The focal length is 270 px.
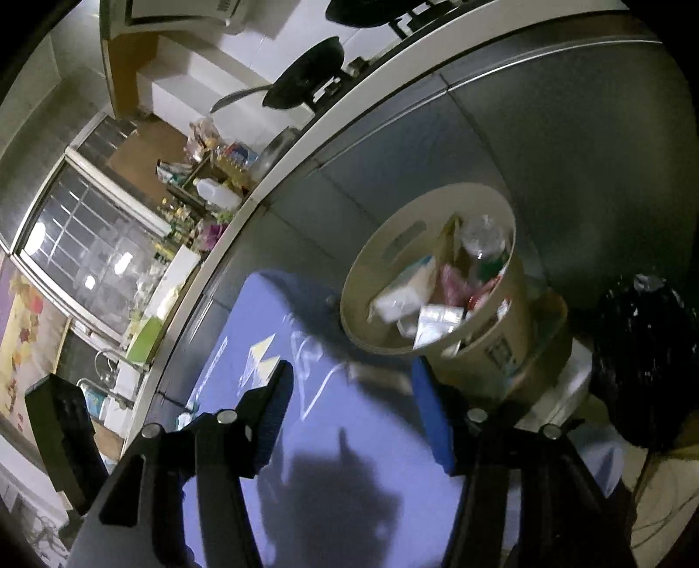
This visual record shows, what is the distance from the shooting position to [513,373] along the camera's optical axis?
0.32 metres

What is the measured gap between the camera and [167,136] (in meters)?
1.08

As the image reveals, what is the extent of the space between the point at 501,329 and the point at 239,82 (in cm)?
132.3

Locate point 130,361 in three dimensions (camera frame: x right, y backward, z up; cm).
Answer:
(-95.2, -83.7, -26.3)

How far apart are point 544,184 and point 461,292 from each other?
26.1 cm

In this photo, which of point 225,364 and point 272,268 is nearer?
point 225,364

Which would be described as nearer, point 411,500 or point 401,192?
point 411,500

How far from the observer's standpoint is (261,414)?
0.270 ft

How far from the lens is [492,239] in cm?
22.3

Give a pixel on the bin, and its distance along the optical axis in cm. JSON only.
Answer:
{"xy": [362, 279], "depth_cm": 34.8}

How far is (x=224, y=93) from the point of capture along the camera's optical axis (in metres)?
0.89

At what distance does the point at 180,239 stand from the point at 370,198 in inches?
41.87

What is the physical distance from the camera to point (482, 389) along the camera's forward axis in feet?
1.06

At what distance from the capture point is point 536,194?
0.33 m

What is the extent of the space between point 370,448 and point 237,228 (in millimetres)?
846

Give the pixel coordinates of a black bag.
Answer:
[646, 362]

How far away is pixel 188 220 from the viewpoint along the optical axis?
1.00 metres

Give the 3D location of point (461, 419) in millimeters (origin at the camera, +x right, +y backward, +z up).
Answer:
(36, -77, -39)

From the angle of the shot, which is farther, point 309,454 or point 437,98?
point 437,98
